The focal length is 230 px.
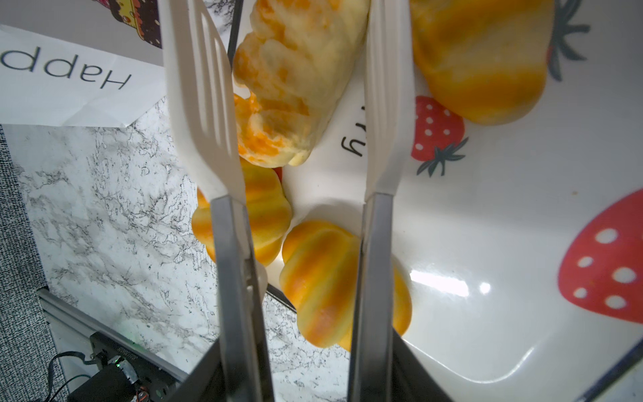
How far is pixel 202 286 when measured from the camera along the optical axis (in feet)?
0.813

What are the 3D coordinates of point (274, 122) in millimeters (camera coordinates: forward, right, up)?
(120, -20, 35)

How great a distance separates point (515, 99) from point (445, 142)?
0.118 ft

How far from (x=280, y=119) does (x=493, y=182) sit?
121mm

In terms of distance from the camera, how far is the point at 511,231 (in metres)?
0.124

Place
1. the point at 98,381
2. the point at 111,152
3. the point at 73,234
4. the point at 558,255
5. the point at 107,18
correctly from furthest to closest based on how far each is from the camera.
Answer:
the point at 73,234 → the point at 98,381 → the point at 111,152 → the point at 107,18 → the point at 558,255

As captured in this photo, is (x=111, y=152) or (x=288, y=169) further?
(x=111, y=152)

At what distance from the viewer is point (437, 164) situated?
13.2 centimetres

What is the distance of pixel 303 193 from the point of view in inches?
6.70

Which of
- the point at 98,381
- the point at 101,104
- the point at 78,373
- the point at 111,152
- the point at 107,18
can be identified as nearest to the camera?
the point at 107,18

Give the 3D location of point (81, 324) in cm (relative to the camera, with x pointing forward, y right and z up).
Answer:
(41.1, -42.2, -22.5)

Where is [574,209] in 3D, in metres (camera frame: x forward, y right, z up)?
(0.112, 0.131, -0.007)

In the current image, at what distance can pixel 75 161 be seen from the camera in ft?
0.993

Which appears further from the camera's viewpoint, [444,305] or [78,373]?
[78,373]

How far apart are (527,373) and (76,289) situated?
0.599 meters

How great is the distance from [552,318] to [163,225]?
12.95 inches

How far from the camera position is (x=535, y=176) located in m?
0.116

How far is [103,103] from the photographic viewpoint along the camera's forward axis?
17.8 cm

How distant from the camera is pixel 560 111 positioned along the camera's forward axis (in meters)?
0.108

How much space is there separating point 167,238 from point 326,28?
0.846ft

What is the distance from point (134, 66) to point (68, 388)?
0.739m

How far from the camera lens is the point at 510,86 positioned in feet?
0.307

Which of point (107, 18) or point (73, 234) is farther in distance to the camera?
point (73, 234)
